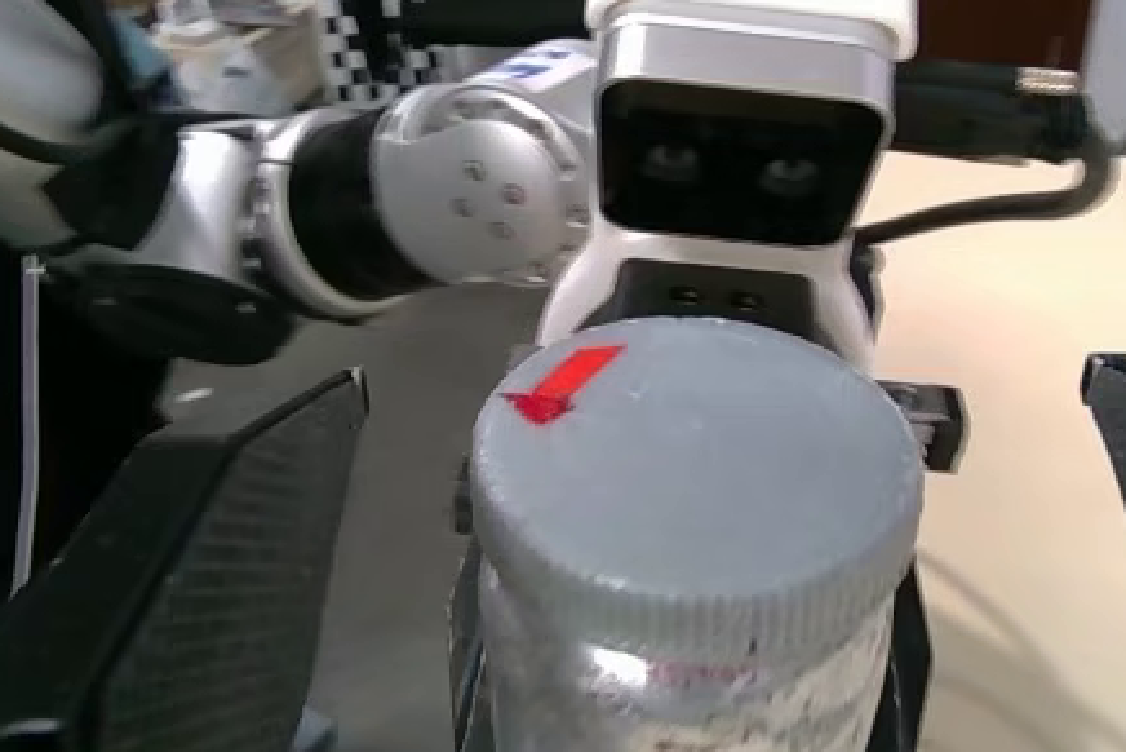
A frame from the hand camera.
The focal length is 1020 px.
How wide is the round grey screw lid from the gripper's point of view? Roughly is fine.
Around 0.04 meters
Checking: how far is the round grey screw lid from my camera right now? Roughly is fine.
Around 0.08 meters
